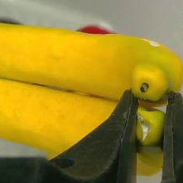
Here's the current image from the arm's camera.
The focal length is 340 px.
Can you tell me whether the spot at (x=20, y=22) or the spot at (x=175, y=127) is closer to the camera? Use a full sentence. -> When the spot at (x=20, y=22) and the spot at (x=175, y=127) are compared by distance to the camera, the closer is the spot at (x=175, y=127).
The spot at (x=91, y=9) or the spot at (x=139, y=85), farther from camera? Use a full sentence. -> Comparing how far the spot at (x=91, y=9) and the spot at (x=139, y=85) are from the camera, the farther is the spot at (x=91, y=9).
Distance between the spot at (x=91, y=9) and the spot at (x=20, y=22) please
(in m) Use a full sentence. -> Measured in 3D, the distance from the spot at (x=91, y=9) to the spot at (x=20, y=22) is 0.084 m.
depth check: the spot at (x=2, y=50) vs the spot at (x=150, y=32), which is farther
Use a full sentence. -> Out of the spot at (x=2, y=50) and the spot at (x=150, y=32), the one further from the camera is the spot at (x=150, y=32).
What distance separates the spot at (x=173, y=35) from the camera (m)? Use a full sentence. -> From the look of it, the spot at (x=173, y=35) is 0.348 m from the camera.
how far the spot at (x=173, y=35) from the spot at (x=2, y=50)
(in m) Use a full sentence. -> The estimated distance from the spot at (x=2, y=50) to the spot at (x=173, y=35) is 0.199 m.
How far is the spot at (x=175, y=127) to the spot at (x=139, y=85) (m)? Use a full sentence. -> The estimated distance from the spot at (x=139, y=85) to the spot at (x=175, y=127) is 0.042 m.
